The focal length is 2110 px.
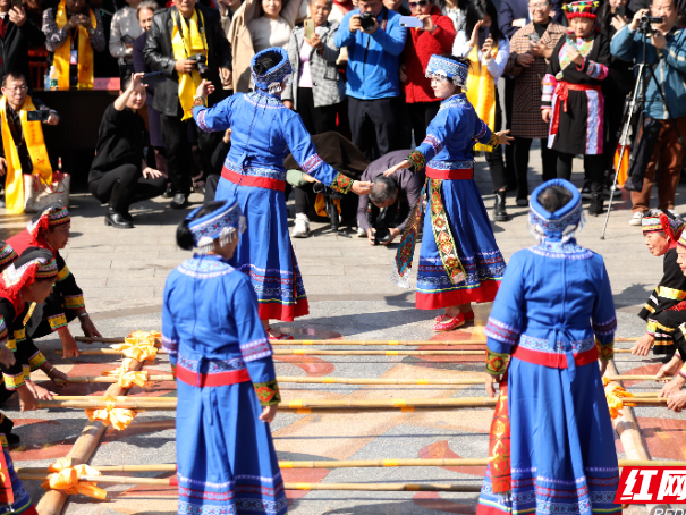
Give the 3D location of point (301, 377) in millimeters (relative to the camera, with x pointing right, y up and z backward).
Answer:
(-219, -624, -11005)

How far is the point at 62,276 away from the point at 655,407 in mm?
3389

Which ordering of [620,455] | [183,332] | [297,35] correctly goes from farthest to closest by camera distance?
[297,35] → [620,455] → [183,332]

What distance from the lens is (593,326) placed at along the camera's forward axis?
8.19 m

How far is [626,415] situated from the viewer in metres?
10.1

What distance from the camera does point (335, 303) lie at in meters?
14.6

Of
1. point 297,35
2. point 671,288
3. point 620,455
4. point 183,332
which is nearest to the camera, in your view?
point 183,332

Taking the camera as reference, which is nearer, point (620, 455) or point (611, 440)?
point (611, 440)

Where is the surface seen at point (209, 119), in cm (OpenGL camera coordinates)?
(-79, 81, -1246)

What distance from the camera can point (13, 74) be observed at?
18.3 m

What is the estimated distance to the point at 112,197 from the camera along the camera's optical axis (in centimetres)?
1853

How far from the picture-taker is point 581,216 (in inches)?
321

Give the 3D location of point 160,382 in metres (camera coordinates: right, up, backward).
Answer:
(-1.00, -0.69, -11.57)

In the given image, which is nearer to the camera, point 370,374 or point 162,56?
point 370,374

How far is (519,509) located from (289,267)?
4.78 metres

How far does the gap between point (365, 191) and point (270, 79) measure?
2.72 feet

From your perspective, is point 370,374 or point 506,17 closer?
point 370,374

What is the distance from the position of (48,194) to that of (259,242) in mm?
7012

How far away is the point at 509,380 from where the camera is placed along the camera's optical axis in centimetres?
808

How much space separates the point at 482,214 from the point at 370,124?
17.0 feet

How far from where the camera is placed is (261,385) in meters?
7.63

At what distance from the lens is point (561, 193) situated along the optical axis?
26.6 feet

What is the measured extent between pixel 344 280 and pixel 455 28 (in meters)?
4.11
